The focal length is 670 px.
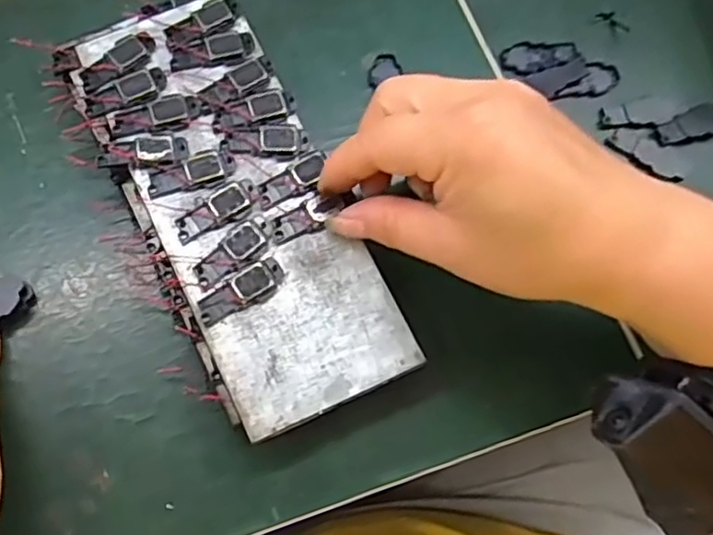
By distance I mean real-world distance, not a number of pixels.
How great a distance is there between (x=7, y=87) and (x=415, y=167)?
21.4 centimetres

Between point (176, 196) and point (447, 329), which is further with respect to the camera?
point (447, 329)

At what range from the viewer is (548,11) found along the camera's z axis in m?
0.377

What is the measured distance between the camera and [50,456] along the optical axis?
0.874ft

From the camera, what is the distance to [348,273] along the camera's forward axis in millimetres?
289

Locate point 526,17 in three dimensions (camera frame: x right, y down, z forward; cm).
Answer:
(8.4, -13.1, 37.3)

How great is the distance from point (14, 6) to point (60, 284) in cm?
15.5

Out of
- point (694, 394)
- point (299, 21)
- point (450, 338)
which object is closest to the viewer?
point (694, 394)

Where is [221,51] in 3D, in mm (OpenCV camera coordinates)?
(-64, -99, 302)

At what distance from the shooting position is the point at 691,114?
14.58 inches

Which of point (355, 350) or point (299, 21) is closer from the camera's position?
point (355, 350)

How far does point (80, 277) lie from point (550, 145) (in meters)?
0.203

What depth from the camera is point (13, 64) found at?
0.315 metres

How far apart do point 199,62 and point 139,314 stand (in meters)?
0.120

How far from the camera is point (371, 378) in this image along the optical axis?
0.277 metres

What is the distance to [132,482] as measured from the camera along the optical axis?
0.273 metres

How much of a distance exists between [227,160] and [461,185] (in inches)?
4.17

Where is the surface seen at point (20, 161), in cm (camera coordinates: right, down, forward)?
(-16.5, -5.2, 30.3)

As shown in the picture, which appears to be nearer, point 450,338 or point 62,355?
point 62,355

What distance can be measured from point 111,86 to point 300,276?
12.2 cm

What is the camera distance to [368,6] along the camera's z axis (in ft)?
1.172

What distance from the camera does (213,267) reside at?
0.903 feet

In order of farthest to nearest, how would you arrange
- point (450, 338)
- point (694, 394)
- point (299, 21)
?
point (299, 21) > point (450, 338) > point (694, 394)
